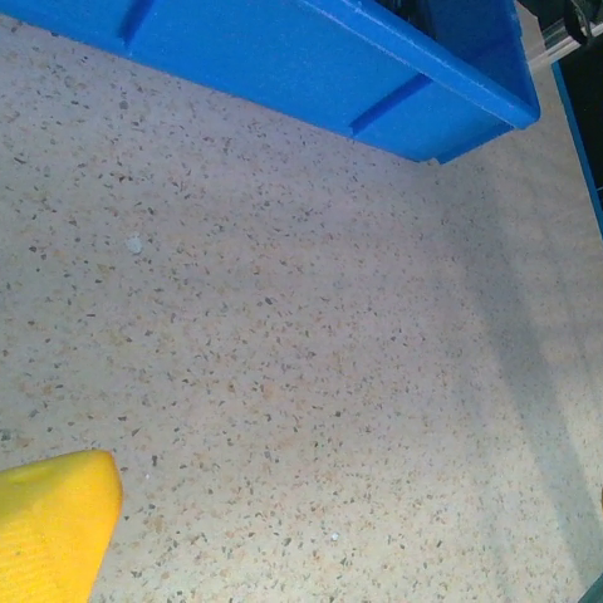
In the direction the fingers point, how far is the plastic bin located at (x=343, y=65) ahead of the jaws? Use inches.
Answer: It's 8.8 in.
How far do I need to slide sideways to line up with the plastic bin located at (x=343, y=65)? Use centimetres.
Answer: Approximately 1.1 cm left.
